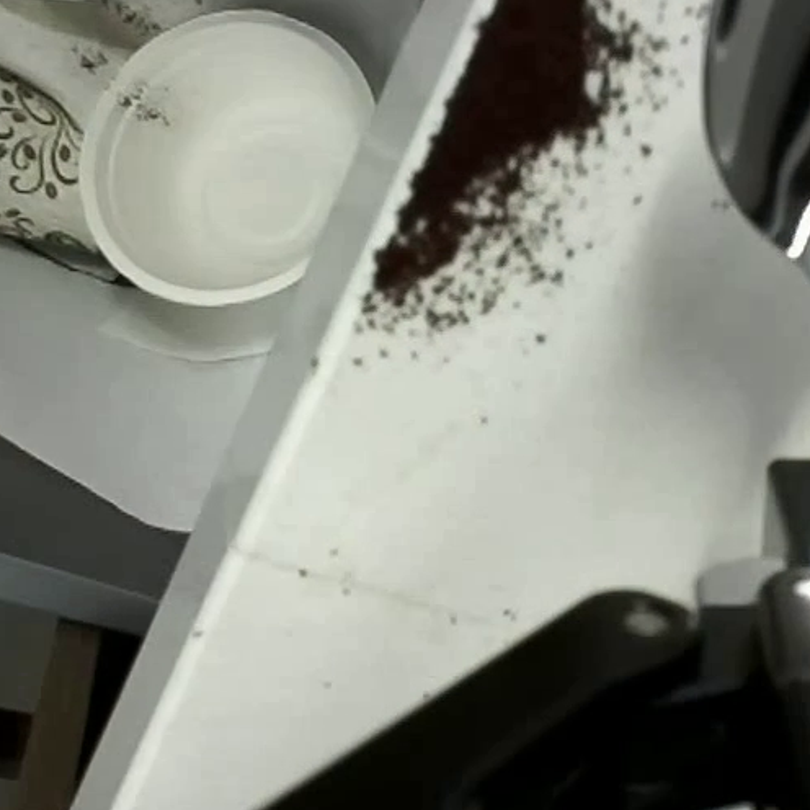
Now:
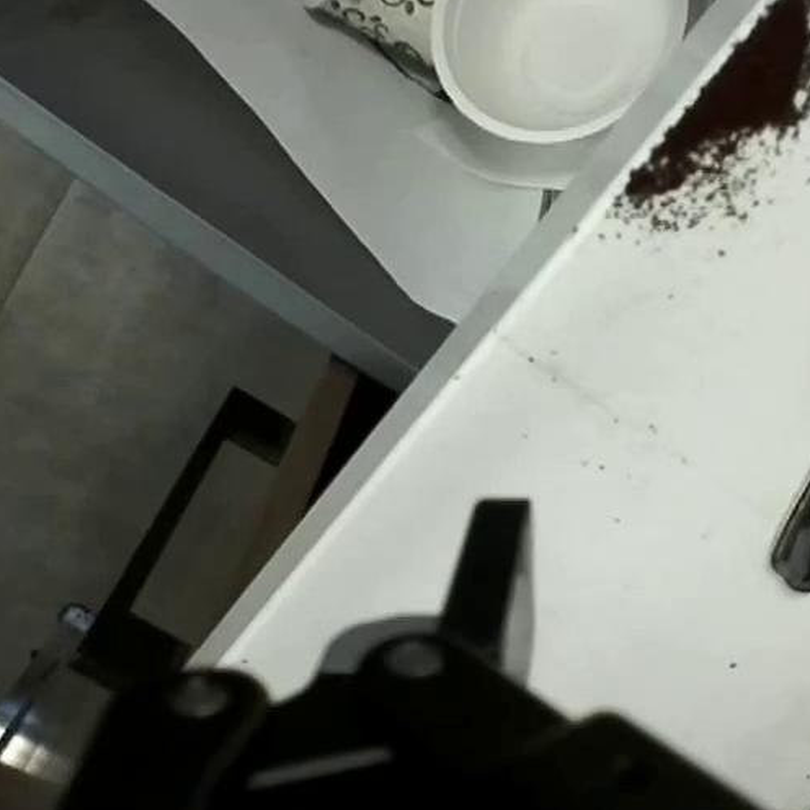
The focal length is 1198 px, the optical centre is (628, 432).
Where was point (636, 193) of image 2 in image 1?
[392, 284]
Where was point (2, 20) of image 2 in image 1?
out of view
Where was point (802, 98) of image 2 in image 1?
[597, 84]
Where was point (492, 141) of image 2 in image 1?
[193, 314]
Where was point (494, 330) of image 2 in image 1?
[234, 546]
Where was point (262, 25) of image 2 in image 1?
out of view
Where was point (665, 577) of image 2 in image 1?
hidden
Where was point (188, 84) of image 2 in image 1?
out of view
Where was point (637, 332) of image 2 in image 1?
[451, 485]
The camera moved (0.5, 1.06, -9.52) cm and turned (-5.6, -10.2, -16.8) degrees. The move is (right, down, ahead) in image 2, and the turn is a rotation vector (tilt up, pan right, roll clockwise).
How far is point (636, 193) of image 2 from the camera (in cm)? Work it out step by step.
Same point in image 1: (392, 284)
Lens distortion: small
Without the rotation = (392, 284) rotated by (5.6, 10.2, 16.8) degrees = (673, 136)
Parallax in y = 136 - 193 = -57 px
Pixels from centre = 136 - 432 = -296 px
Depth = (focal length * move down - pixels from centre * move ahead) / parallax = (1198 * 1.06 - (-296) * (-9.52)) / (-57) = (1269.88 - 2817.92) / (-57) = -1548.04 / (-57) = 27.2 cm
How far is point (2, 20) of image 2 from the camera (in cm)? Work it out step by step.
Same point in image 1: out of view, so can't triangulate
Depth by eye: about 58.1 cm
